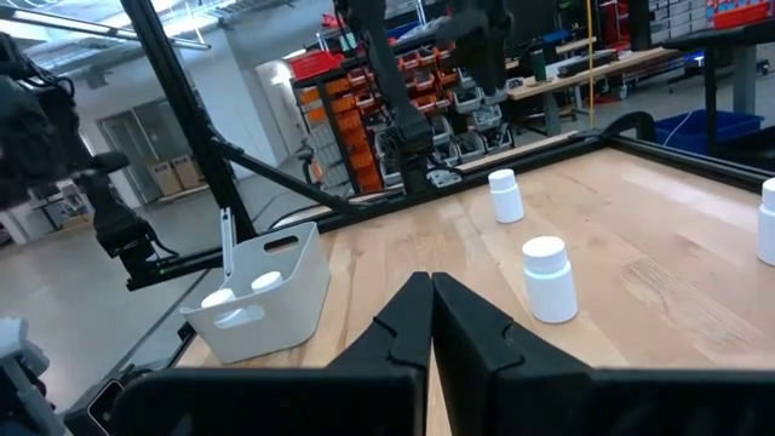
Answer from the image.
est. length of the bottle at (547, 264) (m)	0.080
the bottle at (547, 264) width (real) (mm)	40
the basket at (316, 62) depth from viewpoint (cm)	264.8
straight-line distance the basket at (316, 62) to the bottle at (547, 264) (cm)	263.5
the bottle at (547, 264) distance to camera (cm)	33.9
